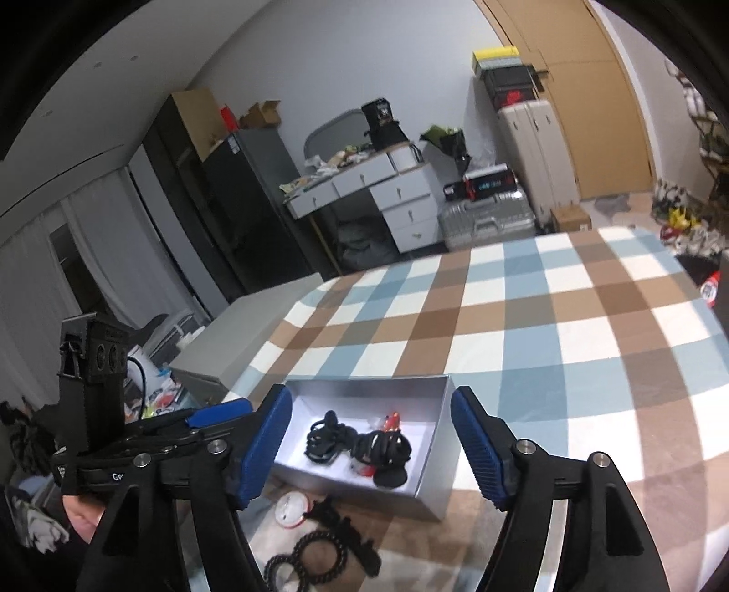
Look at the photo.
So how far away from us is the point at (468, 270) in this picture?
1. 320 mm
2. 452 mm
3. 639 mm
2
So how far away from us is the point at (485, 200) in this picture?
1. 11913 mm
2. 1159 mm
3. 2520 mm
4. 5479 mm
2
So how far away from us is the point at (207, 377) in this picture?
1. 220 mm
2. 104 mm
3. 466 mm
3
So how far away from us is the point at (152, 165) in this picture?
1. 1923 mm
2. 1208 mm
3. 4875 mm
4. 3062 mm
1
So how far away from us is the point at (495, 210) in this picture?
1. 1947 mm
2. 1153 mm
2
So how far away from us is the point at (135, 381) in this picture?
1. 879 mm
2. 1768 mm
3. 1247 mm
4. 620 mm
1
